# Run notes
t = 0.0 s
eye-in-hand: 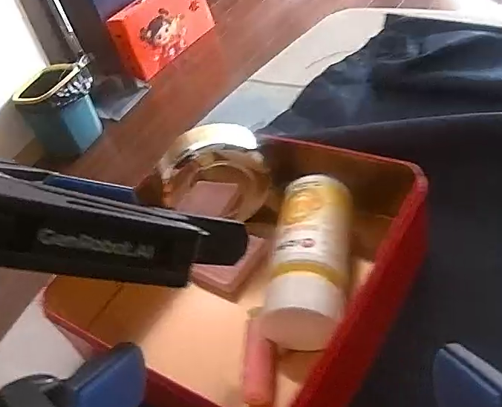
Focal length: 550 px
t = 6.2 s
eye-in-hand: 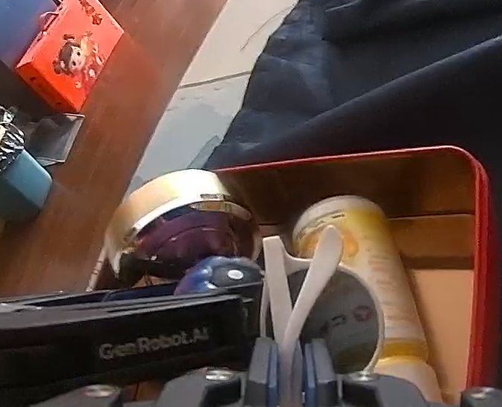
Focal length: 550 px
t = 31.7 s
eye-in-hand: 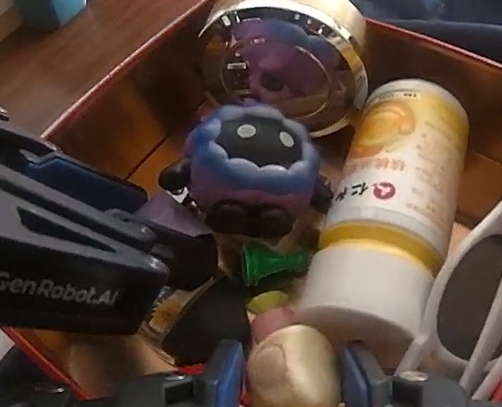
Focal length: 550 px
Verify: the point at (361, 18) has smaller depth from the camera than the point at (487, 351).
no
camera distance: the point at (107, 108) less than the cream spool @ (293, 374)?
no
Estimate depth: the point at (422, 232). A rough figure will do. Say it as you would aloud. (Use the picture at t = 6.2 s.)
twenty-six centimetres
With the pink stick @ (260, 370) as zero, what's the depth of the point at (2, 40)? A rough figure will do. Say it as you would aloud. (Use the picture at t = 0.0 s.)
one hundred fifty-one centimetres
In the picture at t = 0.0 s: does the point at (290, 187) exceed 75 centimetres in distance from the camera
no
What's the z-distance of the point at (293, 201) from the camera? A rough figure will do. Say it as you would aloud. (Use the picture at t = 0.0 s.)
thirty-four centimetres
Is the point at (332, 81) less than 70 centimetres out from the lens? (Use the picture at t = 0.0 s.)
yes
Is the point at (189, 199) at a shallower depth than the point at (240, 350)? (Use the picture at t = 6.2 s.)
no
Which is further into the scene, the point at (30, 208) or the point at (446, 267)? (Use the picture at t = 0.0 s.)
the point at (446, 267)
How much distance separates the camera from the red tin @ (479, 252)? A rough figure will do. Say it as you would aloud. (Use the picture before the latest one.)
eighteen centimetres
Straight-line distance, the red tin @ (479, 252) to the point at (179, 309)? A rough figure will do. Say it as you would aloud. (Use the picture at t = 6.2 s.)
eleven centimetres
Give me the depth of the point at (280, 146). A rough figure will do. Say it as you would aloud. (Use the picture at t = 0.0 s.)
thirty-seven centimetres
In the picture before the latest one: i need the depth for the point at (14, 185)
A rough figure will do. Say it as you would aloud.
one hundred seventy-four centimetres
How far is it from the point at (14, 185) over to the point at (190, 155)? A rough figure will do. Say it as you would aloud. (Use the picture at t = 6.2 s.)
one hundred fifty-four centimetres
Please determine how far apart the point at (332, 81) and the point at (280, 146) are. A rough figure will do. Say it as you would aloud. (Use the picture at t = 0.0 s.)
seventeen centimetres
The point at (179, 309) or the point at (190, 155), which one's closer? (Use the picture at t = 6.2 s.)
the point at (179, 309)
